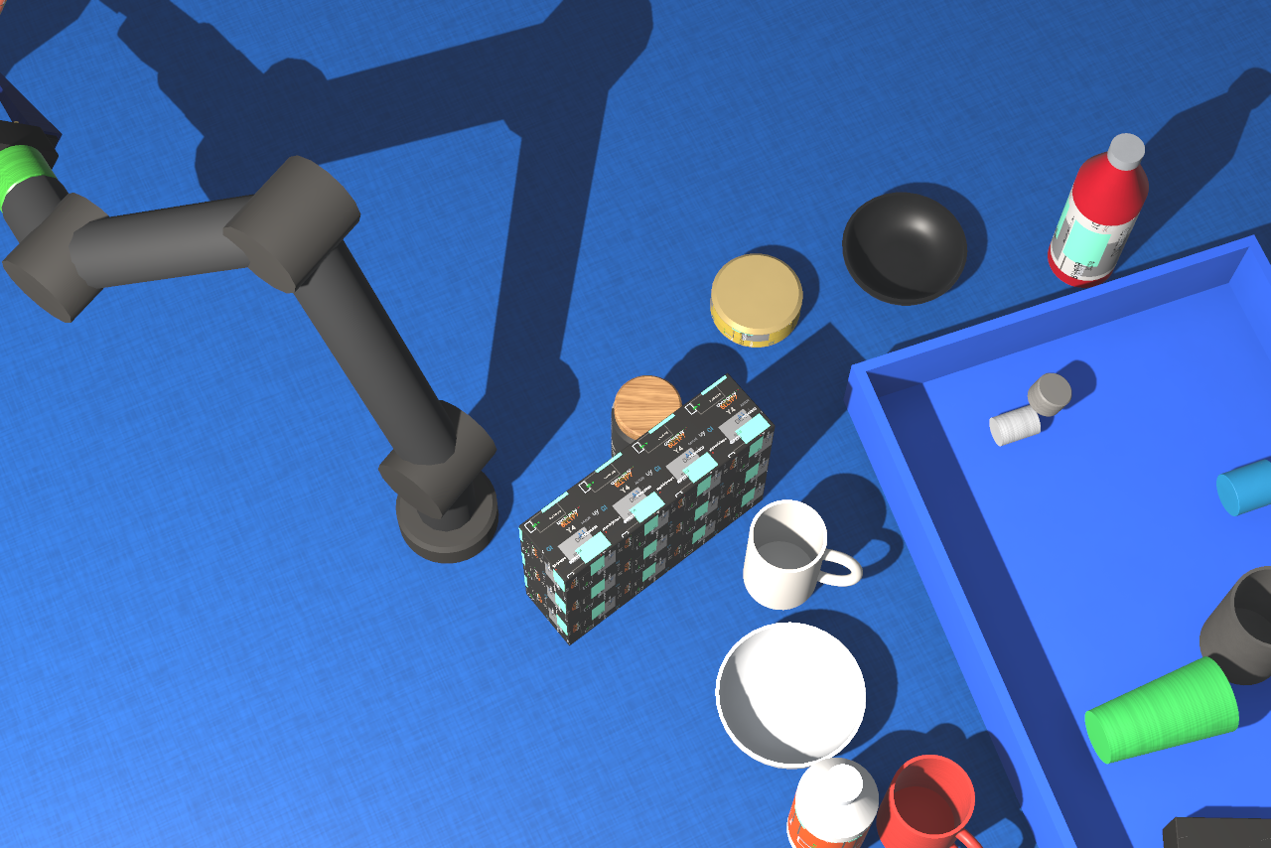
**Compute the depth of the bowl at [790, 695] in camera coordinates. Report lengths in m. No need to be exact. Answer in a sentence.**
I'd estimate 1.9 m.

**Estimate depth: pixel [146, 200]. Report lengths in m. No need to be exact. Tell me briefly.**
Maybe 2.1 m.

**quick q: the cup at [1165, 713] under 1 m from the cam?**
no

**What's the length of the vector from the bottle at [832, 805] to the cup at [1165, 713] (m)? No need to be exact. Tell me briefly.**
0.3 m

